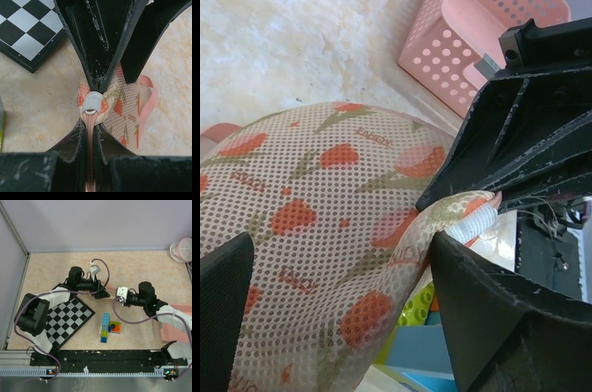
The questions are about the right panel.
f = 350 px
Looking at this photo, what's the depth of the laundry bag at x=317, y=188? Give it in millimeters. Around 180 millimeters.
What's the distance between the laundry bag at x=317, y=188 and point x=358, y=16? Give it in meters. The distance is about 0.31 meters.
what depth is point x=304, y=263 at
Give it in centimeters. I'd estimate 16 centimeters.
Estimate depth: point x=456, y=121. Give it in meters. Somewhere near 0.46 meters.
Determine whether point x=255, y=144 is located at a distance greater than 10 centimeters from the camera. yes
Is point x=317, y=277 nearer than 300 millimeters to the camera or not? yes
